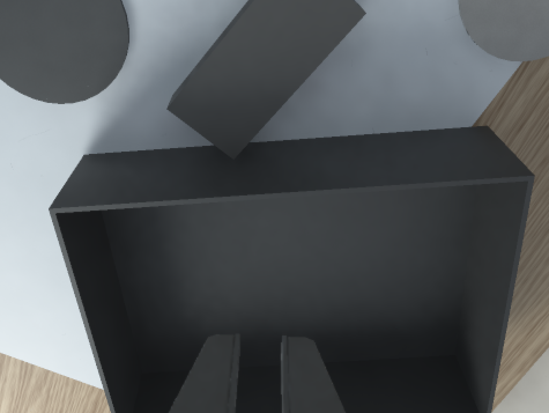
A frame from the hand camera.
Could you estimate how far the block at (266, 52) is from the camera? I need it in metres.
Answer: around 0.33m
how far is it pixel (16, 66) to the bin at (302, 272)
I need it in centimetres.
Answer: around 25cm
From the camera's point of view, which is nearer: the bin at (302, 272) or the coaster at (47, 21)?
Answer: the coaster
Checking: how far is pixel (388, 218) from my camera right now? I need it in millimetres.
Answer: around 420mm
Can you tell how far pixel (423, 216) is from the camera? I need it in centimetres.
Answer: around 42cm
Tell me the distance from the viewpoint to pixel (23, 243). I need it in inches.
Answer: around 17in
